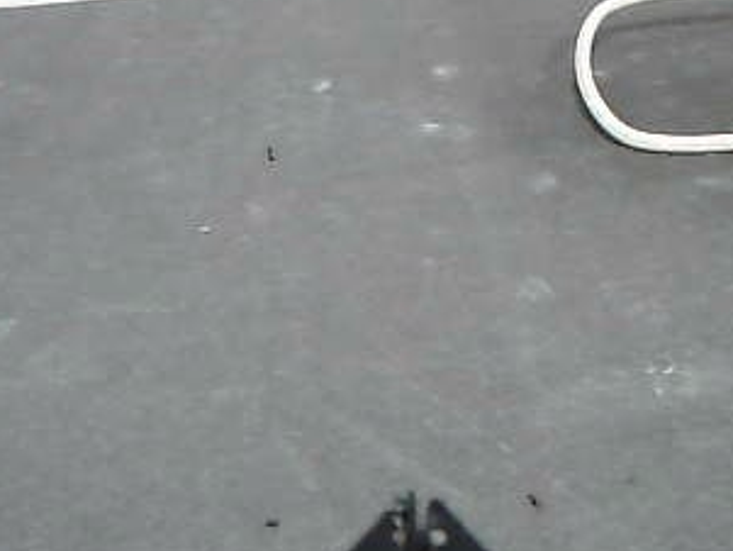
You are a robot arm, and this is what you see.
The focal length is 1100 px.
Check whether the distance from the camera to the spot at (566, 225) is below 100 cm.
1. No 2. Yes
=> 2. Yes
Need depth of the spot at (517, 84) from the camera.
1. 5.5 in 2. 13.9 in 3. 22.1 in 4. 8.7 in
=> 3. 22.1 in
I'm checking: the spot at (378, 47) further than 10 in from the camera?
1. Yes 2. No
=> 1. Yes
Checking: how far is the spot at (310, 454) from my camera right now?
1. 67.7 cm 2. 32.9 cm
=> 2. 32.9 cm
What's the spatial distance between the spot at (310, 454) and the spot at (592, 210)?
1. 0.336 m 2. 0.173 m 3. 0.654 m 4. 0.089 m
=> 2. 0.173 m
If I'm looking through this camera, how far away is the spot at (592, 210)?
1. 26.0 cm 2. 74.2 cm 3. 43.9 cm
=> 3. 43.9 cm
